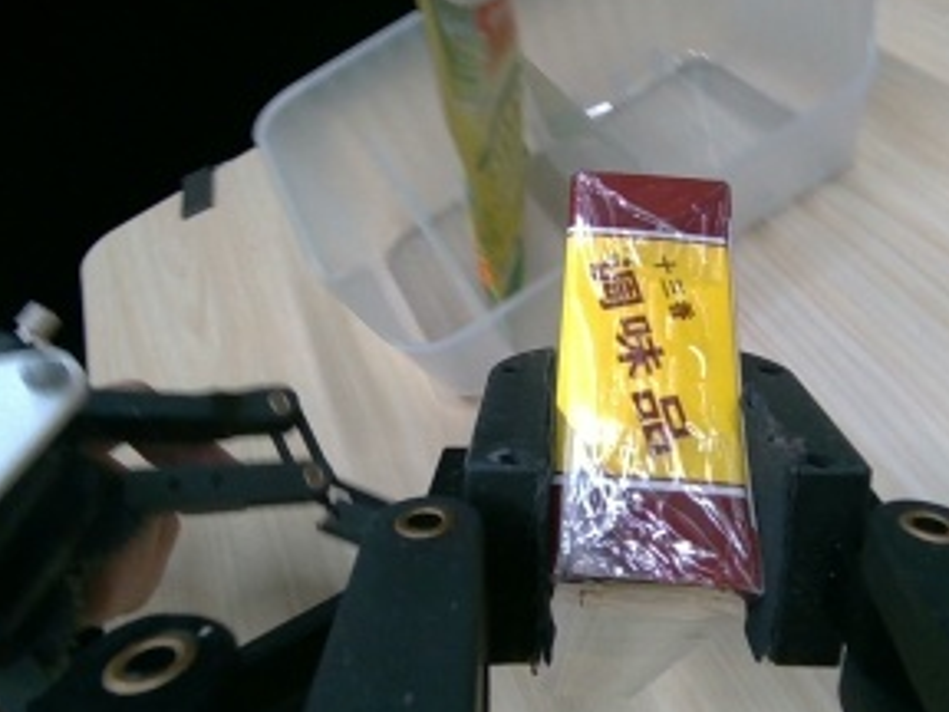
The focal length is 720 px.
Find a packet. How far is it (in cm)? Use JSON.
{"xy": [657, 525], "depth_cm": 7.7}
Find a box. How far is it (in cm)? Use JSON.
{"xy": [700, 54], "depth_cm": 39.1}
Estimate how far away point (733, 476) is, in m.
0.081
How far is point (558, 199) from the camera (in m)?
0.362
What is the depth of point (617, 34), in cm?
37.2
